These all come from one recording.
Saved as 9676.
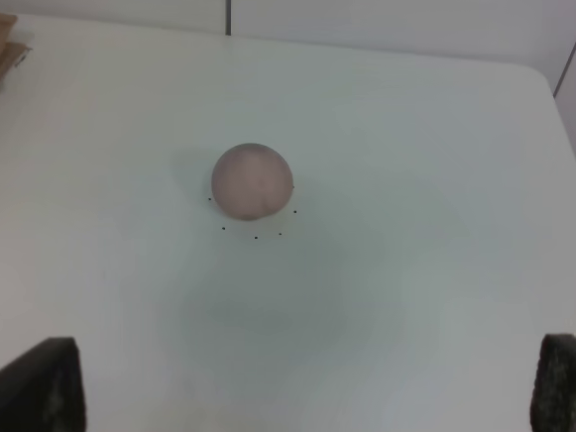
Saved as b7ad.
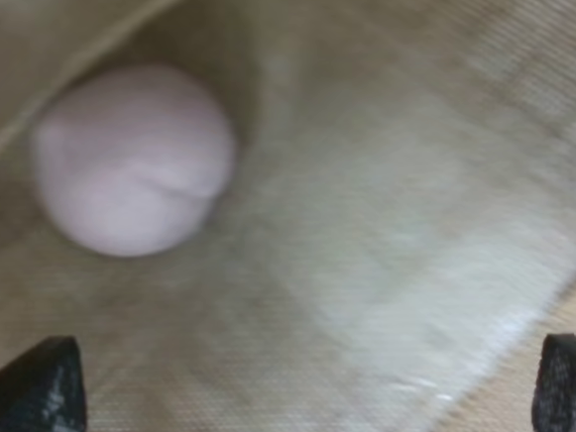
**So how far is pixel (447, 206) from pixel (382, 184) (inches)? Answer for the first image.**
2.4 in

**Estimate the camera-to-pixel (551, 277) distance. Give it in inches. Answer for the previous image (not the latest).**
19.5 in

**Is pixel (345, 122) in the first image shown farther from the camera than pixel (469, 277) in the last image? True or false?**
True

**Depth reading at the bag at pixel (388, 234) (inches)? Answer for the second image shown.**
9.5 in

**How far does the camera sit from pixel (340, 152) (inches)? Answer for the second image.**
9.5 in

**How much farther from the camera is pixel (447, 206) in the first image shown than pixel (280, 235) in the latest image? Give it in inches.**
11.9 in

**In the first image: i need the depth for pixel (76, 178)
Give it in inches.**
21.2 in

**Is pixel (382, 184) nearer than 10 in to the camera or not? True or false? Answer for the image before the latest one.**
False

